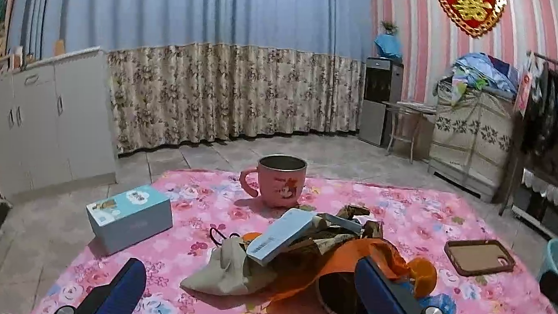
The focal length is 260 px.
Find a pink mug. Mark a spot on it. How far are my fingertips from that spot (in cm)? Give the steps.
Where the fingertips would meet: at (247, 255), depth ≈ 13.1 cm
Pink mug: at (282, 182), depth ≈ 38.1 cm
Forward = object depth − fingertip depth = 38.1 − 13.1 = 25.0 cm
Right of the fingertips ≈ 5.2 cm
Down from the fingertips ≈ -4.4 cm
Distance = √(forward² + right² + down²) = √(25.0² + 5.2² + (-4.4)²) = 25.9 cm
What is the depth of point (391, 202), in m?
0.42
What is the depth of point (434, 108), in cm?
184.2
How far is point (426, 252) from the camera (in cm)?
29.3
